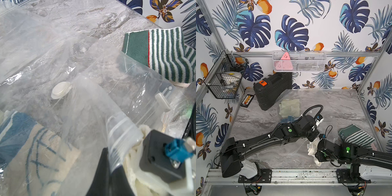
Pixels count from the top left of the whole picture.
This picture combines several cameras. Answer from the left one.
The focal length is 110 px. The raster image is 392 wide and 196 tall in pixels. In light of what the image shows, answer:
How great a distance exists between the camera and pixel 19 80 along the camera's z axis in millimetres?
347

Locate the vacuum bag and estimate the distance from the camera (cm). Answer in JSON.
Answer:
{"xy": [75, 71], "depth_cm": 35.6}

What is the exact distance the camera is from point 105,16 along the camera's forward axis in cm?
44.1

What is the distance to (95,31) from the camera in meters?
0.414

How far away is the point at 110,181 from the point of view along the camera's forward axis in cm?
6.6

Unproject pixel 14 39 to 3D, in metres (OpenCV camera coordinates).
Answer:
(-0.272, -0.183, 0.397)

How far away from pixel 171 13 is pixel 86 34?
370 mm

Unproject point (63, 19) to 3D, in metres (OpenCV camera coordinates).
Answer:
(-0.129, -0.280, 0.430)

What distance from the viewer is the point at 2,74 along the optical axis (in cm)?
35.2

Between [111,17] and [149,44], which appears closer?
[149,44]

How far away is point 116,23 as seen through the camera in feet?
1.408

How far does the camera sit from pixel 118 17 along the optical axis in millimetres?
440

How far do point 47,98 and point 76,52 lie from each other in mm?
169

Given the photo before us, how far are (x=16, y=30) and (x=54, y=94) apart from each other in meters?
0.274

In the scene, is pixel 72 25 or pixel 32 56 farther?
pixel 72 25

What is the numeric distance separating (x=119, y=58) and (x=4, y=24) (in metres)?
0.414

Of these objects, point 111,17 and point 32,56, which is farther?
point 111,17

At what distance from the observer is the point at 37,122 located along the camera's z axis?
30.2 cm
